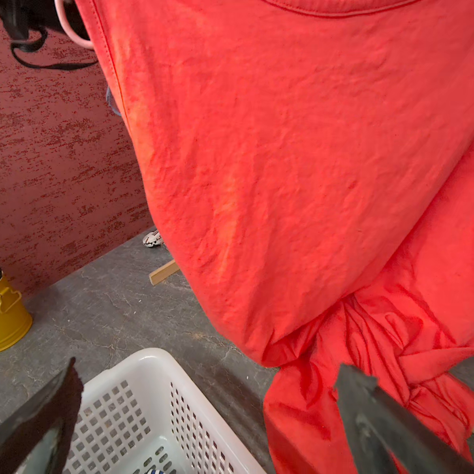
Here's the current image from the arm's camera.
sideways alignment to the white basket at (147, 359): 7cm to the left
forward reach from the jaw tips to the white basket at (147, 359): 15cm
